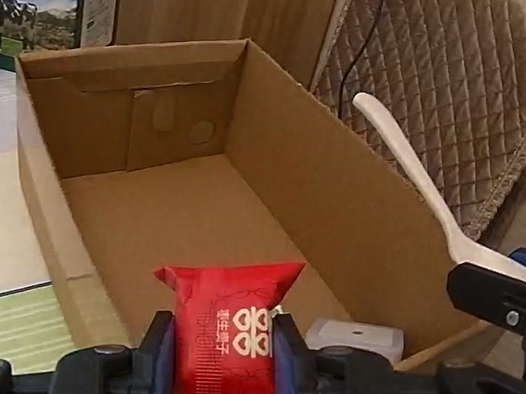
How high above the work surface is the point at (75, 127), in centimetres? 5.8 centimetres
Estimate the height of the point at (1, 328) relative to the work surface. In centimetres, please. 0.0 centimetres
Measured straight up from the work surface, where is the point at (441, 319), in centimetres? 8.1 centimetres
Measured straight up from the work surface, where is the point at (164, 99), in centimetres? 8.0 centimetres
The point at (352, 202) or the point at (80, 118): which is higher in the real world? The point at (352, 202)
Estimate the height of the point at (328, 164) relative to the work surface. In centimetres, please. 9.7 centimetres
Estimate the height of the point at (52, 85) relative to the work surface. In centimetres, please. 10.3 centimetres
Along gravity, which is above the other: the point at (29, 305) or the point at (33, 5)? The point at (33, 5)
